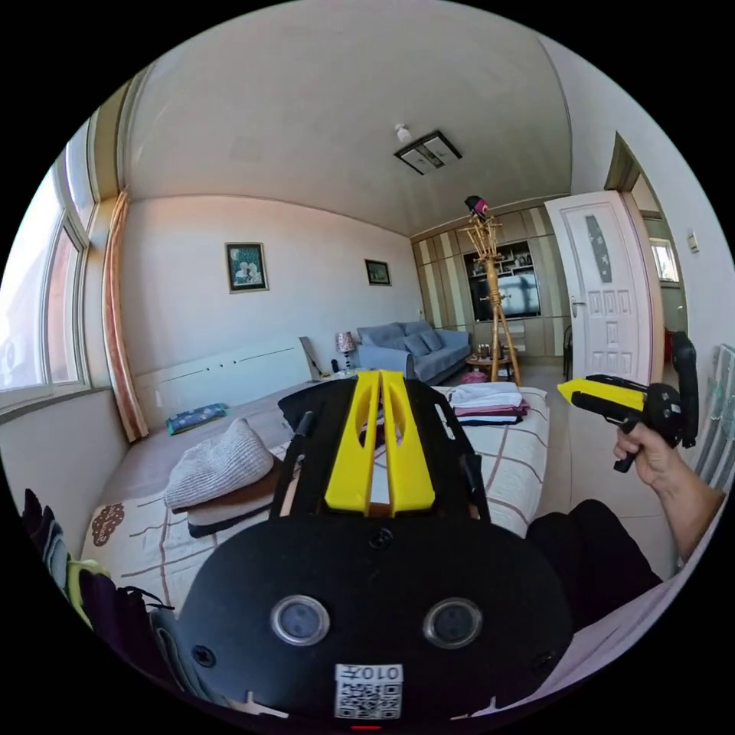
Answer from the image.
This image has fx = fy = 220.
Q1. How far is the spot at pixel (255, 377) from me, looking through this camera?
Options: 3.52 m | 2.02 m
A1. 2.02 m

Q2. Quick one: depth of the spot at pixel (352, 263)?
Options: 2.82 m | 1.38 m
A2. 2.82 m

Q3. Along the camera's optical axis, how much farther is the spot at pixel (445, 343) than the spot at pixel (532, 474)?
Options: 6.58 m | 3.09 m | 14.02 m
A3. 3.09 m

